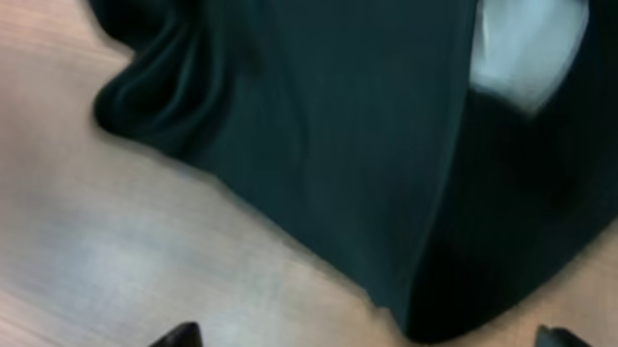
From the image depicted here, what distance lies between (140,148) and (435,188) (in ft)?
0.44

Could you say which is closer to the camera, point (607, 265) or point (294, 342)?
point (607, 265)

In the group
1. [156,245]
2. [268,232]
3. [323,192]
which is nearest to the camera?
[323,192]

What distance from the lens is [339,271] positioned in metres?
0.21

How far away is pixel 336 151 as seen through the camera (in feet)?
0.66

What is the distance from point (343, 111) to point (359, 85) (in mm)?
12

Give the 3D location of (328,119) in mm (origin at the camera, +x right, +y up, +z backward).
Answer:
(8, 21, -200)

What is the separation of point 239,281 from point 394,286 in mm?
73

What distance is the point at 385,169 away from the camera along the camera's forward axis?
0.19 metres

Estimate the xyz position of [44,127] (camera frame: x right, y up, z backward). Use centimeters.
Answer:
(-12.4, 2.2, -26.7)

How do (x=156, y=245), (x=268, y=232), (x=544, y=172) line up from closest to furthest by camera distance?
1. (x=544, y=172)
2. (x=268, y=232)
3. (x=156, y=245)

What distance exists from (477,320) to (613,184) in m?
0.07

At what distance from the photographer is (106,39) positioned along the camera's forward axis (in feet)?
0.81

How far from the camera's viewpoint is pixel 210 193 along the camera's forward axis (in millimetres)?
236

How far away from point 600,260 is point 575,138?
46mm

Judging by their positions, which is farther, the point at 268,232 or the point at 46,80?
the point at 46,80

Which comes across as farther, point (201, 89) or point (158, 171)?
point (158, 171)

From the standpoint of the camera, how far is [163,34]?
221 mm

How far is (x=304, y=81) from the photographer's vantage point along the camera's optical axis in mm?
203

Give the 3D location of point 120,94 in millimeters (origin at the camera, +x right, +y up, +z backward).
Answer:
(-76, 32, -227)

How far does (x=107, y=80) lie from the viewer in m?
0.25

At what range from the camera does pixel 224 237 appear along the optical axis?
0.776ft

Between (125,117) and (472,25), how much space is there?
145 mm
